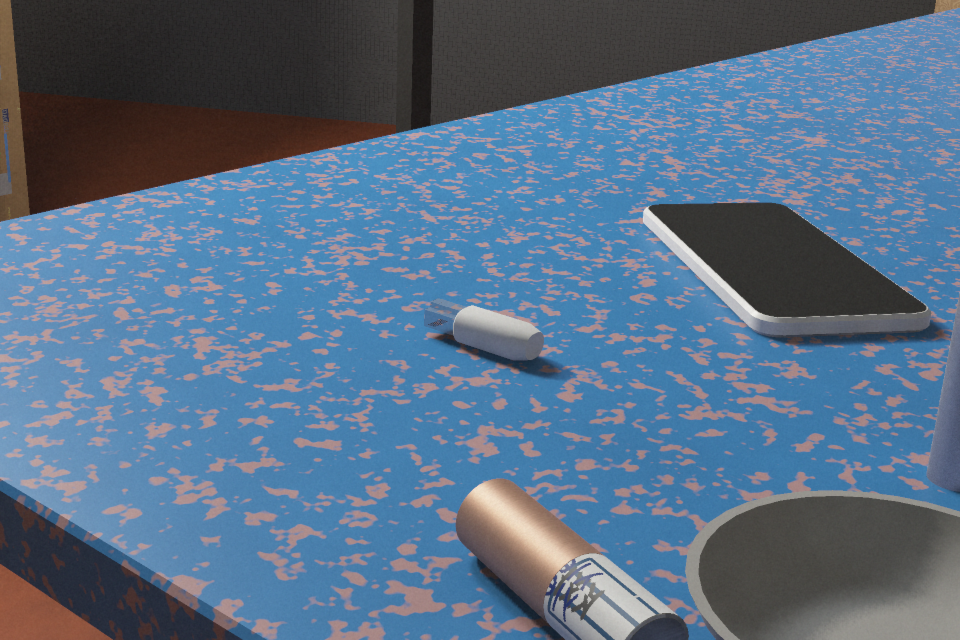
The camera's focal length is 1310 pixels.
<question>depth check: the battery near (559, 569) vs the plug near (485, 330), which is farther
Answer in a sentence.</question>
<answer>Given the battery near (559, 569) and the plug near (485, 330), the farther one from the lens is the plug.</answer>
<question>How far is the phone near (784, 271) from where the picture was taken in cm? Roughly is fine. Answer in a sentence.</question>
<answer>The distance from the camera to the phone near (784, 271) is 55 cm.</answer>
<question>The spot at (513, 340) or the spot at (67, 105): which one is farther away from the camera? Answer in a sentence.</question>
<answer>For the spot at (513, 340) versus the spot at (67, 105), the deeper object is the spot at (67, 105).</answer>
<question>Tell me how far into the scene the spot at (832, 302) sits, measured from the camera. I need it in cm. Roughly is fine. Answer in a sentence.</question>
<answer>The spot at (832, 302) sits 52 cm from the camera.</answer>
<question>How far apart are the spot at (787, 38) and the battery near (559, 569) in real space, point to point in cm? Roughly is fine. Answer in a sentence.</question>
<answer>A string stretched from the spot at (787, 38) to the battery near (559, 569) would measure 352 cm.</answer>
